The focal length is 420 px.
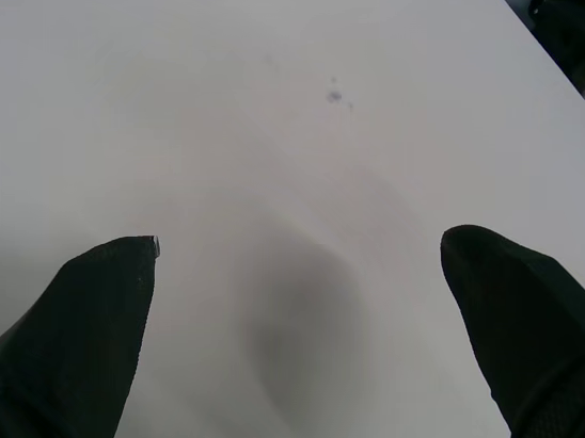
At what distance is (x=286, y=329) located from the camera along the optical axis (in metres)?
0.120

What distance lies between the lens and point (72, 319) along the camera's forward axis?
2.40 inches

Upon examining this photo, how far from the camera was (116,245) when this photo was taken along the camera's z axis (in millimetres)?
85

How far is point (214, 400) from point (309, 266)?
0.048 meters

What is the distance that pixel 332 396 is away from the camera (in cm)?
11.0

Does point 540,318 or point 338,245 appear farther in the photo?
point 338,245

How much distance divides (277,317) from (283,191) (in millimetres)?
46

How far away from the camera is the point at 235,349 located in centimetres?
11.4

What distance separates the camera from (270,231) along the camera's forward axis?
0.451 ft

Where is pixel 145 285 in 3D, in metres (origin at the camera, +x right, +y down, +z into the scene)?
(-0.032, 0.014, 0.091)

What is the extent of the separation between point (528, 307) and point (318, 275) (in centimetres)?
6.9

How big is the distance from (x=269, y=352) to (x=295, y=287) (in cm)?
2.1

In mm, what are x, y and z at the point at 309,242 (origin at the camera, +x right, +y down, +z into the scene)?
(5, 8, 138)

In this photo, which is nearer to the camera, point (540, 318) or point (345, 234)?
point (540, 318)

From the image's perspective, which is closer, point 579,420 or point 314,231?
point 579,420

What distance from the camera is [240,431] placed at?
102mm

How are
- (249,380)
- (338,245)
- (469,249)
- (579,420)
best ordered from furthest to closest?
(338,245) → (249,380) → (469,249) → (579,420)

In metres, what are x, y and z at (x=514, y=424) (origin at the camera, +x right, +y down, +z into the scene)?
(0.037, 0.035, 0.071)

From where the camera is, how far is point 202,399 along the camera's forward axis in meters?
0.104

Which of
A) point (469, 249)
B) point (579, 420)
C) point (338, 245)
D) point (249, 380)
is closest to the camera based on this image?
point (579, 420)

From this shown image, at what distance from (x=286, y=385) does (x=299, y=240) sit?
46 millimetres

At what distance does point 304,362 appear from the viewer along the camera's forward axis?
0.115 m
